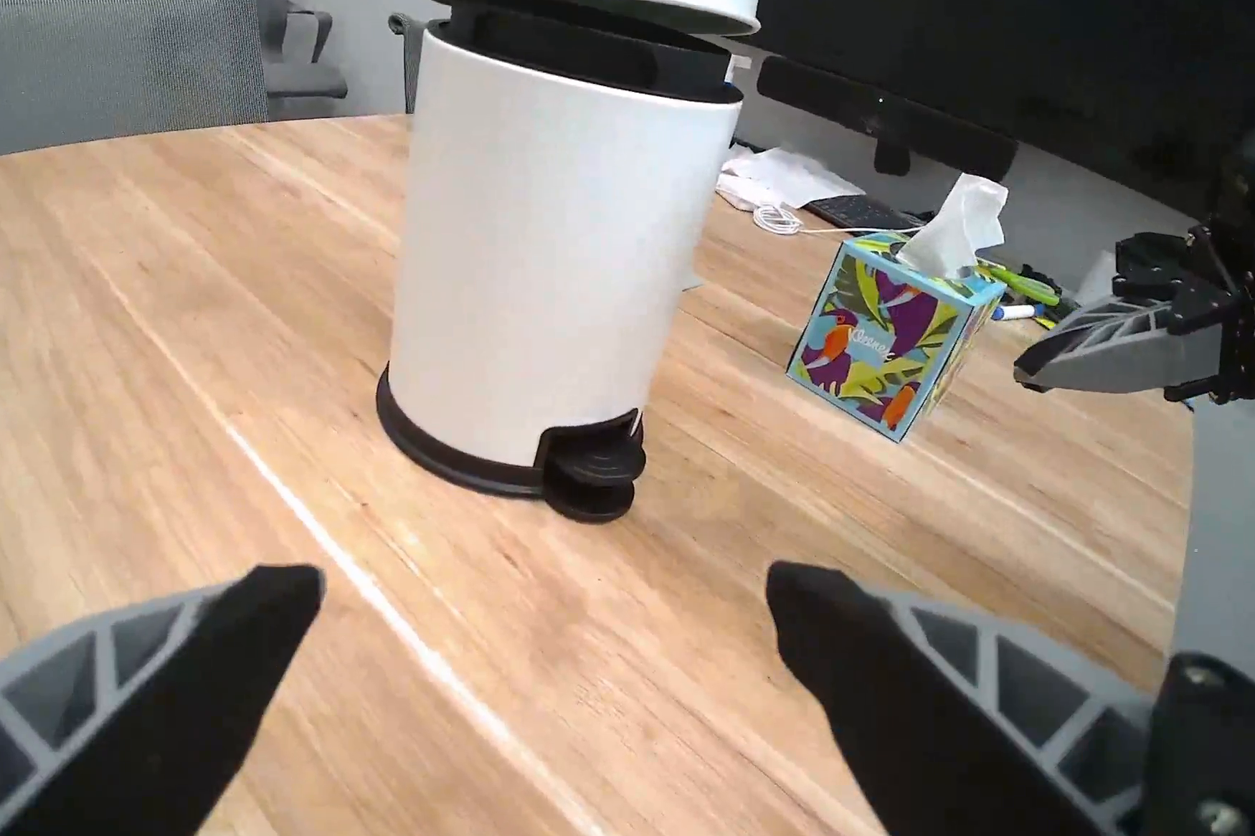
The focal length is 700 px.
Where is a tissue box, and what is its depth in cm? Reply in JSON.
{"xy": [889, 328], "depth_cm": 53.4}
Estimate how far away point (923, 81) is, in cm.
106.9
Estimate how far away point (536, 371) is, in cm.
37.1
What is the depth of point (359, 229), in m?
0.68
